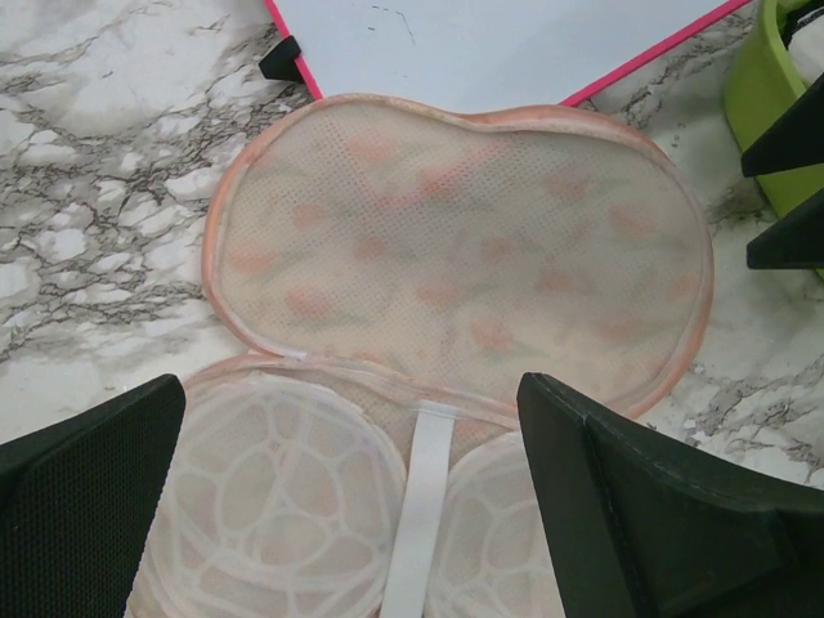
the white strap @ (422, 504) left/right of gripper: right
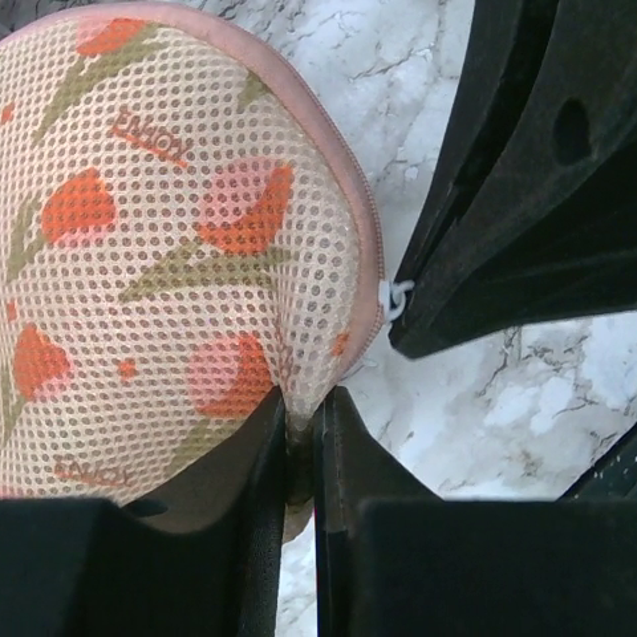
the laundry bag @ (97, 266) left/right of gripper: left
